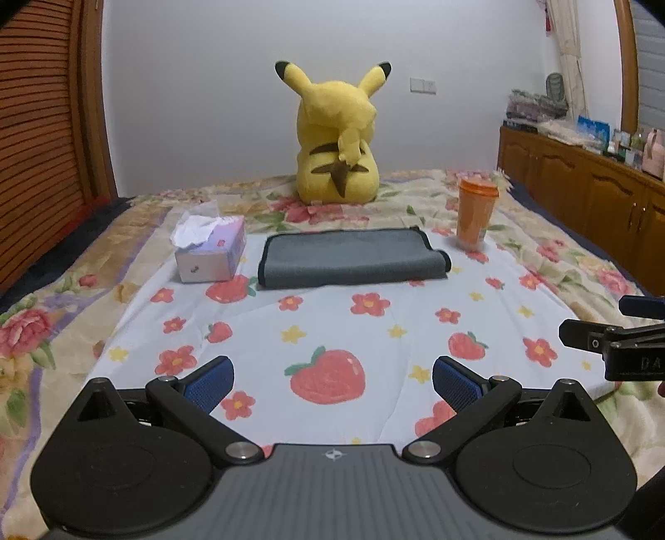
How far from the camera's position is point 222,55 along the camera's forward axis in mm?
1285

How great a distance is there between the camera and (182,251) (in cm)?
43.7

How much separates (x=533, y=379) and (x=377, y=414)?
7.46 inches

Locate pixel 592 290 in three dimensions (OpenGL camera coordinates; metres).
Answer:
(0.534, -0.007, -0.476)

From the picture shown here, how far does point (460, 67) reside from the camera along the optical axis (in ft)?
4.78

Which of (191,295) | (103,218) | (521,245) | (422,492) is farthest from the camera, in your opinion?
(103,218)

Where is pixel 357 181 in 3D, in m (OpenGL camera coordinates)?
(0.058, 0.279, -0.788)

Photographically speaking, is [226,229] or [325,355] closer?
[325,355]

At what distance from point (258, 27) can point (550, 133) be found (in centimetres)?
173.6

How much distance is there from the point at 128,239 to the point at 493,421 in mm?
774

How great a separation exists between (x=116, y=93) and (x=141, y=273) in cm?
167.5

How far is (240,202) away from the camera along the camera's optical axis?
89.6 centimetres

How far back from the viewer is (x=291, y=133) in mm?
1615

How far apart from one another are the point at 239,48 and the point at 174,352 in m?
1.73

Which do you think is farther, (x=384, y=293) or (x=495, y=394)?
(x=384, y=293)

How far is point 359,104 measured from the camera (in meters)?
0.69

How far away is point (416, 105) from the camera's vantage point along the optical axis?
1.60 meters

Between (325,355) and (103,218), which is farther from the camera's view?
(103,218)

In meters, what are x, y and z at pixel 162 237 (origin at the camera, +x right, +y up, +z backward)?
(-0.411, 0.117, -0.649)

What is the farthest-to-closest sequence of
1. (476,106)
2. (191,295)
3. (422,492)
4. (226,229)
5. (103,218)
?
(476,106) → (103,218) → (226,229) → (191,295) → (422,492)

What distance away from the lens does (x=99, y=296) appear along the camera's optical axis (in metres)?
0.44

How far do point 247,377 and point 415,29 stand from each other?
1.99 meters

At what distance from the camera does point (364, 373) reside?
1.035 feet
